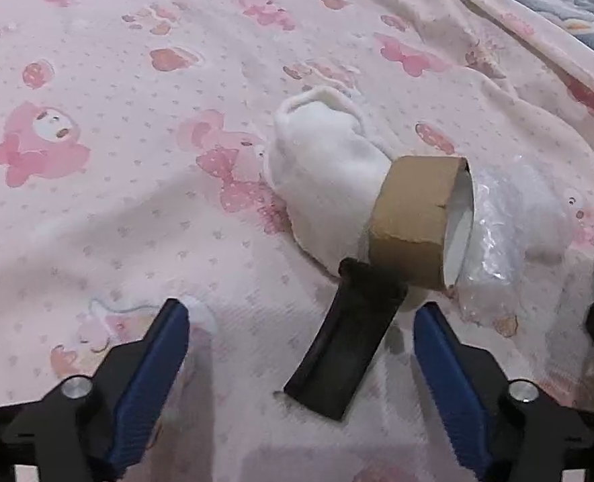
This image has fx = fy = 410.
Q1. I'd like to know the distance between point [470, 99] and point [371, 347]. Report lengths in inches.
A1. 9.1 inches

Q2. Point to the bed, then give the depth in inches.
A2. [102, 78], 8.1 inches

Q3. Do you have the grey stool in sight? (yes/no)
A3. no

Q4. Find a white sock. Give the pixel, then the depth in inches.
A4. [324, 172], 4.8 inches

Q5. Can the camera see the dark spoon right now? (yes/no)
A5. no

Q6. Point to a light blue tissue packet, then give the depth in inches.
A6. I can't see the light blue tissue packet here.

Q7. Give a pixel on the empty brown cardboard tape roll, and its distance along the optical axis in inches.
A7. [418, 219], 4.3 inches

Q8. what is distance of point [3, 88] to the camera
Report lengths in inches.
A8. 7.5 inches

